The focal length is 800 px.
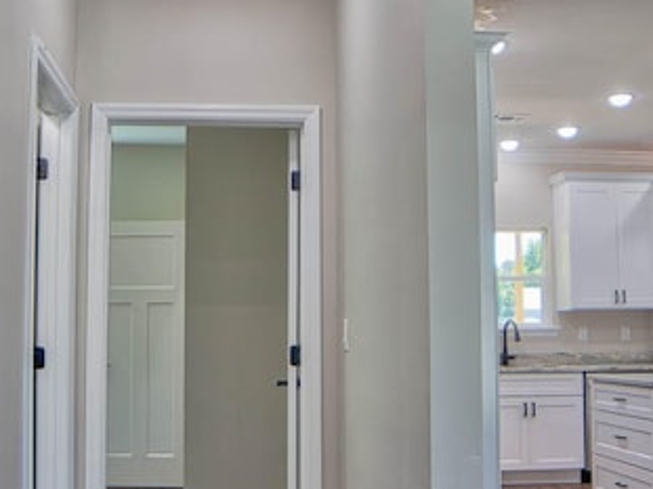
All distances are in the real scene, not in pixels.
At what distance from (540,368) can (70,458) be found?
4277 millimetres

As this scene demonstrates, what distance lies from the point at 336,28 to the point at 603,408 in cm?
315

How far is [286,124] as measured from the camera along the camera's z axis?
3421 mm

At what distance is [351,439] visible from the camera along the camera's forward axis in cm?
299

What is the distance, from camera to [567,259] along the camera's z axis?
22.4ft

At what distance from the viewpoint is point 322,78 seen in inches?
135

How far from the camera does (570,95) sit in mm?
5409

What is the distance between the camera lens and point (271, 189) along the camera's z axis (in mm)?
4867

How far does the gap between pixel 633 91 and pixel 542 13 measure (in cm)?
174

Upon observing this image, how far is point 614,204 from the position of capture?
688cm

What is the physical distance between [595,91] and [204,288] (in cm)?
284

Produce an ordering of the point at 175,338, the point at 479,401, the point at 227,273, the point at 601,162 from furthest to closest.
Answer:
the point at 601,162 → the point at 175,338 → the point at 227,273 → the point at 479,401

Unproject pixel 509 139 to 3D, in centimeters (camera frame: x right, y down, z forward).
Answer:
(153, -88, 678)

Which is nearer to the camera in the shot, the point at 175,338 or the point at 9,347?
the point at 9,347

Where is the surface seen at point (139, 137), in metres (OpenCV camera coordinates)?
(-1.41, -0.81, 6.01)

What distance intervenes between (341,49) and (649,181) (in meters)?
4.57

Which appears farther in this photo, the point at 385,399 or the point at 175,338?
the point at 175,338

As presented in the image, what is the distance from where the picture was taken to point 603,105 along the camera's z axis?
571cm

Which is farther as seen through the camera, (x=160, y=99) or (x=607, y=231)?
(x=607, y=231)

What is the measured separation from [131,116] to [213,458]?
2.30m

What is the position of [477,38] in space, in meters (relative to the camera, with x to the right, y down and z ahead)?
(0.67, -0.91, 3.58)

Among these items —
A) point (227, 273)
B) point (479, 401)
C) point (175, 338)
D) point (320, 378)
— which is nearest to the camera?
point (479, 401)

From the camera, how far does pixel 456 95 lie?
1.85 meters
